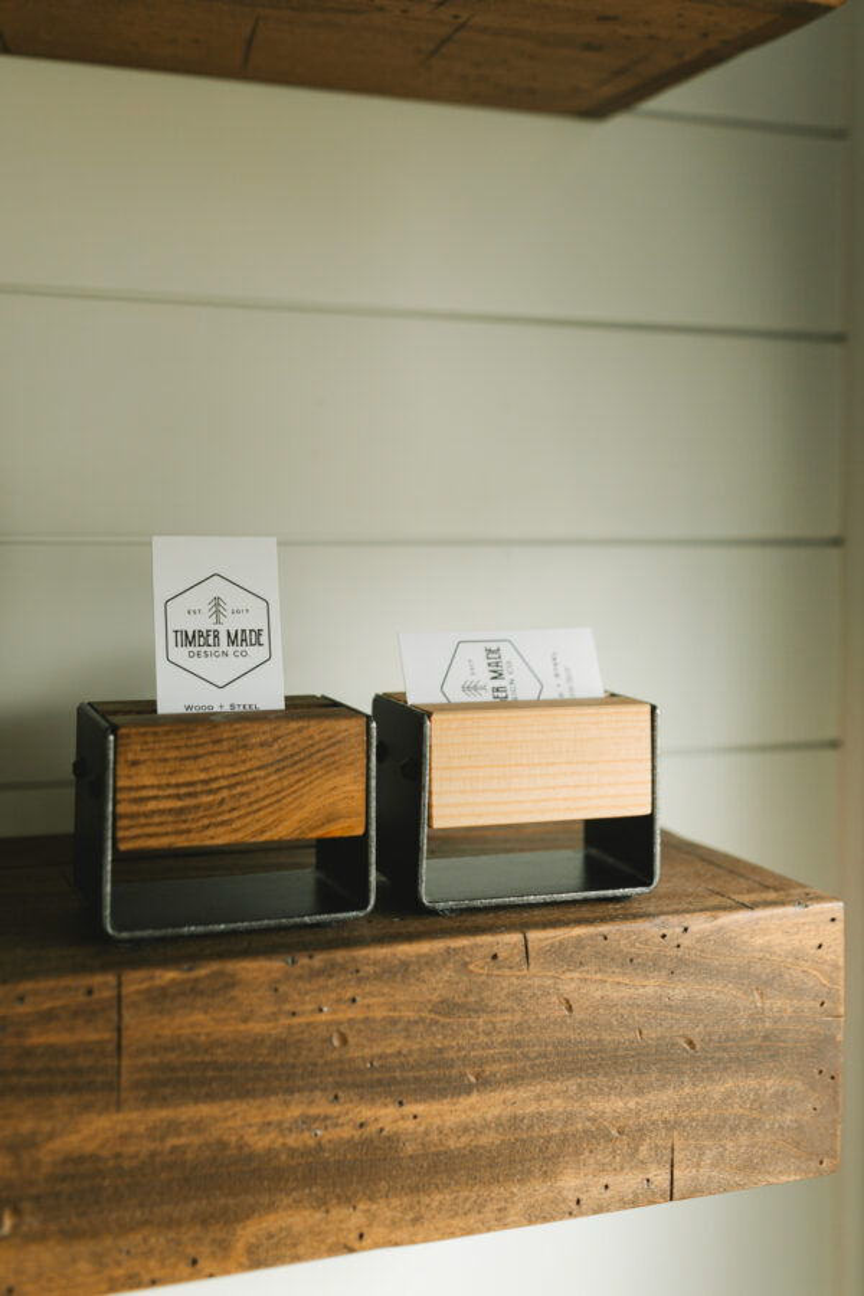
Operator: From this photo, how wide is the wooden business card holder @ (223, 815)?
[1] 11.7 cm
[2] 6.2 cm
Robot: 1
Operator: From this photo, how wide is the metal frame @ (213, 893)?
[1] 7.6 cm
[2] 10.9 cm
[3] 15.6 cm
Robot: 2
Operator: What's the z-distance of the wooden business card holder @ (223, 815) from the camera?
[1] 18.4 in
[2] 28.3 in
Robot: 2
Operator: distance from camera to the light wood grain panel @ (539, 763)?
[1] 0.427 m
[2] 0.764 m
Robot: 2
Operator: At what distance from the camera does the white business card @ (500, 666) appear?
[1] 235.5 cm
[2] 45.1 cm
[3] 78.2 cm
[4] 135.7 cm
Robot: 3
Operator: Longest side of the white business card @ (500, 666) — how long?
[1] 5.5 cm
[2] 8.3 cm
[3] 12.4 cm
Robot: 2
